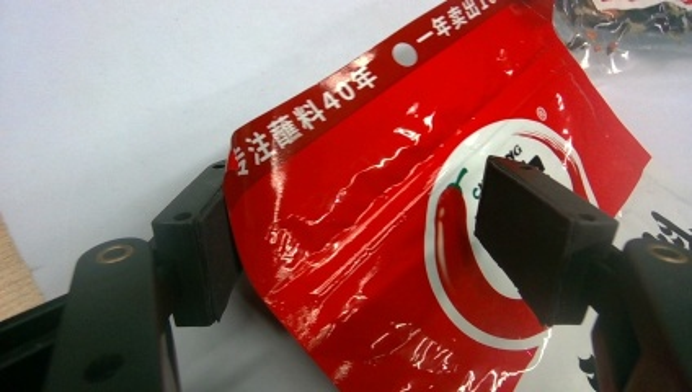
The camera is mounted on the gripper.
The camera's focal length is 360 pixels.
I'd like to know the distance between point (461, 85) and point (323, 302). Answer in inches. 3.2 inches
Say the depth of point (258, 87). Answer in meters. 0.131 meters
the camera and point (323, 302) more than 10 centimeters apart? No
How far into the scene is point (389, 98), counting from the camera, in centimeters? 10.5 centimeters
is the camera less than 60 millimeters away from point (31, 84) No
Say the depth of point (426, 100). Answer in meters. 0.111 meters
